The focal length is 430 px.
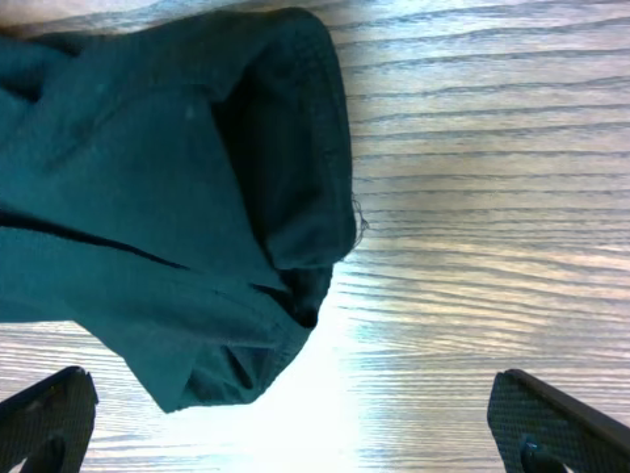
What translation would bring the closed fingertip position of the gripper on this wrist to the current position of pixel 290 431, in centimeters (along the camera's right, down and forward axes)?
(-1.1, 9.5, 18.7)

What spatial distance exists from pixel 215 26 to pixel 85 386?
0.134m

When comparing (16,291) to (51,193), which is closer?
(51,193)

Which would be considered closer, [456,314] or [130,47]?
[130,47]

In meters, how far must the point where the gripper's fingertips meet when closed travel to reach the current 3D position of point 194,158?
0.119

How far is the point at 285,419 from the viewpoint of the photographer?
0.276m

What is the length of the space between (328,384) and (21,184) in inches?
7.72

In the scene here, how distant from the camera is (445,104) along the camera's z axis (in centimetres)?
17.8

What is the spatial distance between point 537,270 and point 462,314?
0.141 ft

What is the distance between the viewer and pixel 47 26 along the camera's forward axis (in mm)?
163

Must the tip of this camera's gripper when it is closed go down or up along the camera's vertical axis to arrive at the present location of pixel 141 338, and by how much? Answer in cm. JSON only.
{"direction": "down", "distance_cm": 2.2}

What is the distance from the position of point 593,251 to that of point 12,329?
31.9 cm

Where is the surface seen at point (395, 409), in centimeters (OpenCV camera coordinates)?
(5.0, 10.8, 26.9)

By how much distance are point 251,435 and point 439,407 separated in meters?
0.124

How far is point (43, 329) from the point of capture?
0.791ft

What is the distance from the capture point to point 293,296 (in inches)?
8.56

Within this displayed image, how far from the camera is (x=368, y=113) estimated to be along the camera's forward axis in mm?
180

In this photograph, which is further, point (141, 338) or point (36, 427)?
point (141, 338)

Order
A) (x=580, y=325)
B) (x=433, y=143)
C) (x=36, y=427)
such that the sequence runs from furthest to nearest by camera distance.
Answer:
(x=580, y=325) > (x=433, y=143) > (x=36, y=427)

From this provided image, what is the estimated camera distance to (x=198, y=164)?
0.182 meters

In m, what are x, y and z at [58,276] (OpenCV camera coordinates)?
(-0.133, 0.021, 0.212)

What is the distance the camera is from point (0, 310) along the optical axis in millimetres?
228

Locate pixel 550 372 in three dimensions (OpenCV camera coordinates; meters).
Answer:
(0.135, 0.078, 0.251)

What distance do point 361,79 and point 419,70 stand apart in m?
0.023

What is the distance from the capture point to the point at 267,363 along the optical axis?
0.240 metres

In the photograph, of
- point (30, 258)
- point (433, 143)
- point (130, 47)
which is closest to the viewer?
point (130, 47)

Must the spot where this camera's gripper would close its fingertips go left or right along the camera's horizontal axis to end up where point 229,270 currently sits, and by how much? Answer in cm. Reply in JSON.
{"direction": "left", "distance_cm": 3.6}
